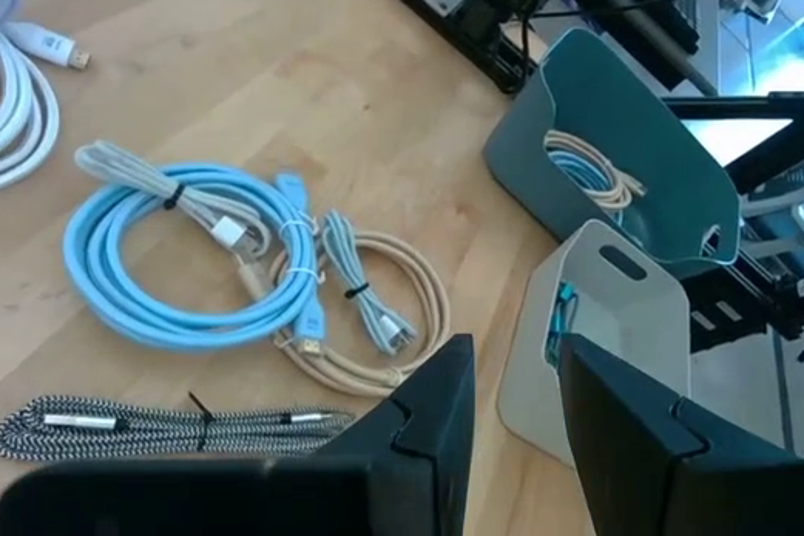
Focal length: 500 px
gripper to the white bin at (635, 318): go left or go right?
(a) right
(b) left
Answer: a
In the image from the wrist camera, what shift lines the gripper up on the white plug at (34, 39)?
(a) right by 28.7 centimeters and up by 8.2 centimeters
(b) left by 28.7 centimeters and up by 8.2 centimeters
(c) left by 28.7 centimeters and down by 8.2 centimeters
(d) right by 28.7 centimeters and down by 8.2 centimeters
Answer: b
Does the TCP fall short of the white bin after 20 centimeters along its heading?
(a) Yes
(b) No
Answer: a
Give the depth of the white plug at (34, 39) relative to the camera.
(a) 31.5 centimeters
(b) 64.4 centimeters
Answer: a
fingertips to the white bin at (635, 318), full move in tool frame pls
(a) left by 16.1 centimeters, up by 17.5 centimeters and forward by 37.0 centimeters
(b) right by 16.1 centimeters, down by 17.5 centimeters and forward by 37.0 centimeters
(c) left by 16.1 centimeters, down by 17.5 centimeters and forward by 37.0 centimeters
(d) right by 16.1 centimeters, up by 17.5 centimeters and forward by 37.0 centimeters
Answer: b
